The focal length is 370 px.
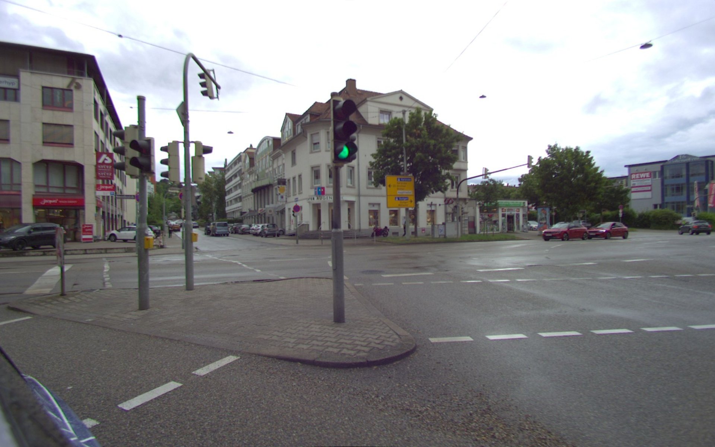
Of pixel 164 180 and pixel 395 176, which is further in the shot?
pixel 395 176

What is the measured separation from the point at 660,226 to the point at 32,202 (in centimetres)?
7955

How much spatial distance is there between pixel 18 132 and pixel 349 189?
1109 inches

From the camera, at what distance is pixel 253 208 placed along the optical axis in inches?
2736

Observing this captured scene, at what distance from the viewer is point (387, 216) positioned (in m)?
39.0

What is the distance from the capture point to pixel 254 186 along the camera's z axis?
198 feet

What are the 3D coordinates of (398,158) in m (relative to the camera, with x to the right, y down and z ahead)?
(4.25, -5.61, 33.89)

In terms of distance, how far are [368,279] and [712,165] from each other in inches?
3910

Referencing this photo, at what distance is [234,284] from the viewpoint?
9.47 metres

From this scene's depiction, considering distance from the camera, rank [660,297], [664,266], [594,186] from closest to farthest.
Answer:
[660,297], [664,266], [594,186]

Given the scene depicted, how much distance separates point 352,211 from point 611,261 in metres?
25.9

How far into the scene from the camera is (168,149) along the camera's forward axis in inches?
302

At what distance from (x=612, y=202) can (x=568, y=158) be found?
26.5 metres

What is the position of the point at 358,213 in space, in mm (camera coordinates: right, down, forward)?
(691, -849, 37486)

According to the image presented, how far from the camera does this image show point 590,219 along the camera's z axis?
68549 millimetres

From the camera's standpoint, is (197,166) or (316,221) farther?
(316,221)

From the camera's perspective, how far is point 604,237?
30807mm

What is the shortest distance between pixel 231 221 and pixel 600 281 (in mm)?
75484

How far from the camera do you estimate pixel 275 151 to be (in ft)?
186

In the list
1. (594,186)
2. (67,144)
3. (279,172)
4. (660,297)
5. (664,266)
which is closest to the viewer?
(660,297)

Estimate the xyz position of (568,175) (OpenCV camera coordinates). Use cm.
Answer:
(2351, -491, 4033)

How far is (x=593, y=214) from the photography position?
62329 mm

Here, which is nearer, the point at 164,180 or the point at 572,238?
the point at 164,180
